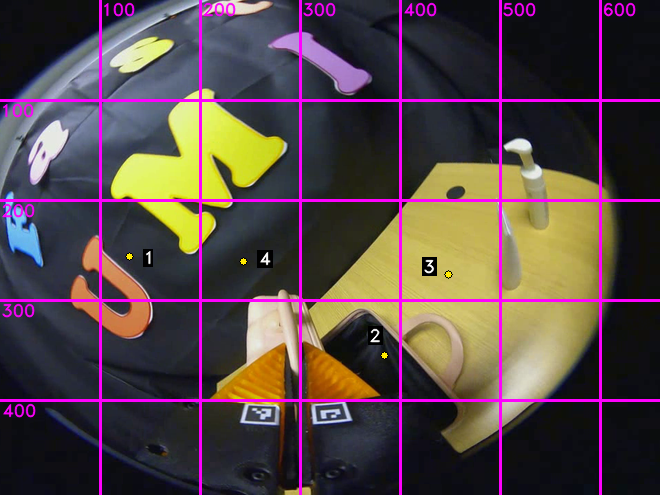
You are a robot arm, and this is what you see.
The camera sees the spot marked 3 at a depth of 36.7cm.
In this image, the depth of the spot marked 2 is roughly 30.9cm.
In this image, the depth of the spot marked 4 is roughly 42.7cm.
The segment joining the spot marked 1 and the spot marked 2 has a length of 56.7cm.
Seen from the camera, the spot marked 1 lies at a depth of 33.2cm.
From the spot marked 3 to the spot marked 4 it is 41.2cm.
